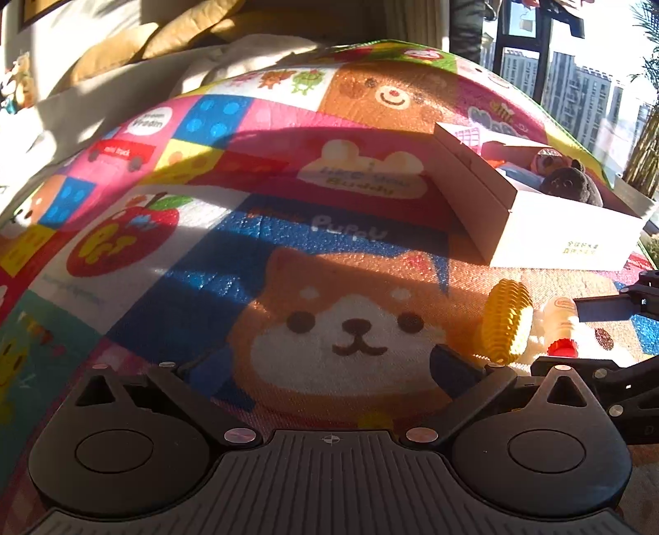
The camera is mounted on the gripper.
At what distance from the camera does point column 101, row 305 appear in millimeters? 170 mm.
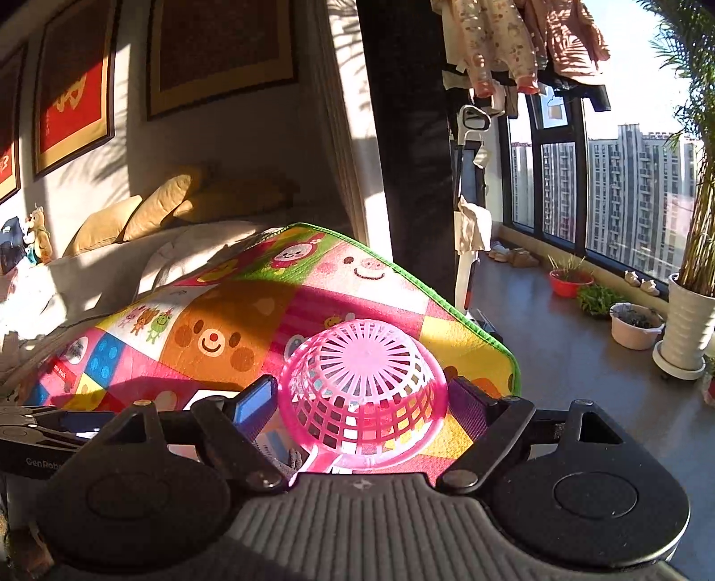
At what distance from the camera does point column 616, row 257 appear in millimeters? 1911 mm.
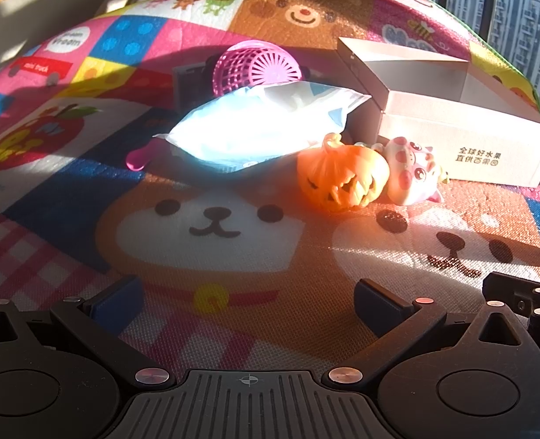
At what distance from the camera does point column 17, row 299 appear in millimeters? 128 mm.
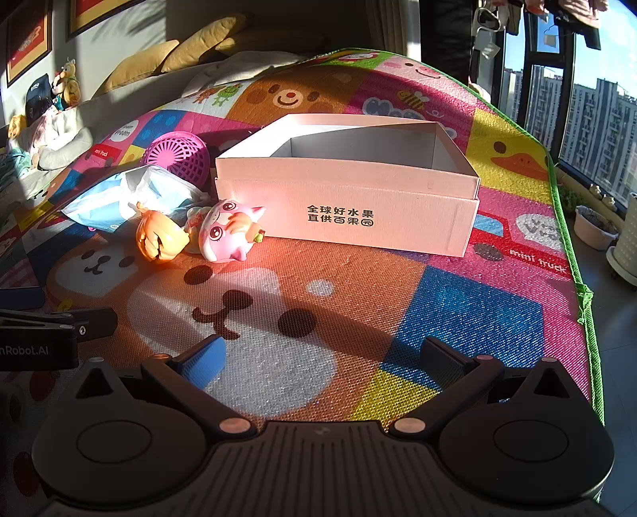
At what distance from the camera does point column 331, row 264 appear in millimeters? 211 mm.
